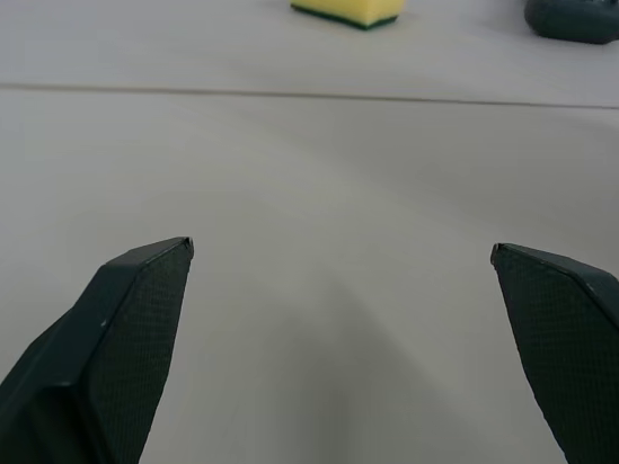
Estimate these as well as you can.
Judging from the image, how far is the spot at pixel column 516, row 291 from the spot at pixel column 501, row 255?
1. 0.011 metres
2. 0.048 metres
3. 0.023 metres
1. 0.011 metres
Compared with the spot at pixel column 544, row 38, is the spot at pixel column 539, row 402 closer to the camera?
1. Yes
2. No
1. Yes
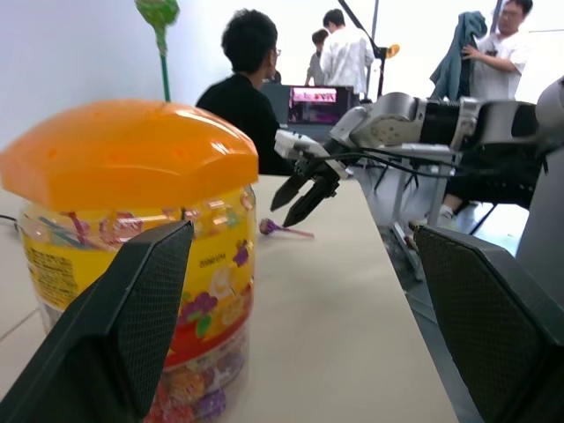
Judging from the image, how far is the spot at pixel column 538, row 288 from the spot at pixel column 221, row 410?
1. 0.237 metres
2. 0.439 metres
3. 0.128 metres
4. 0.069 metres
1. 0.237 metres
Compared with the spot at pixel column 135, row 374, is the spot at pixel column 18, row 141 closer to the camera?
1. Yes
2. No
2. No
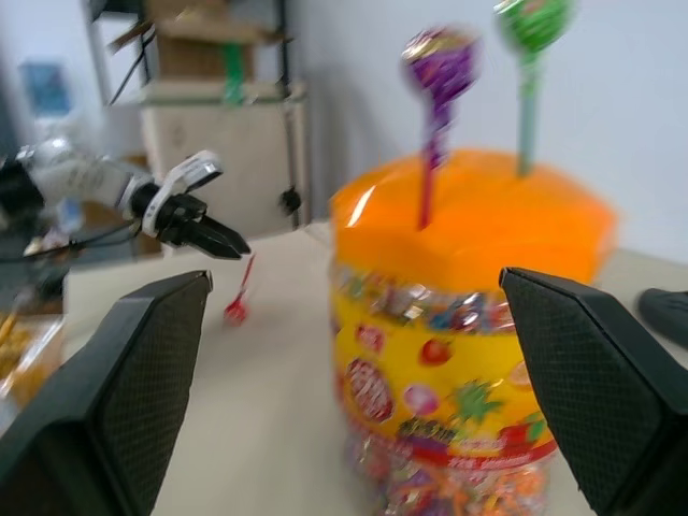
Judging from the image, how far is the spot at pixel column 495, row 428 from the spot at pixel column 345, row 195?
1. 0.144 metres
2. 0.265 metres
3. 0.078 metres
4. 0.488 metres
1. 0.144 metres
Compared with the spot at pixel column 142, row 196, is the spot at pixel column 495, row 428 closer to the camera?
1. Yes
2. No
1. Yes
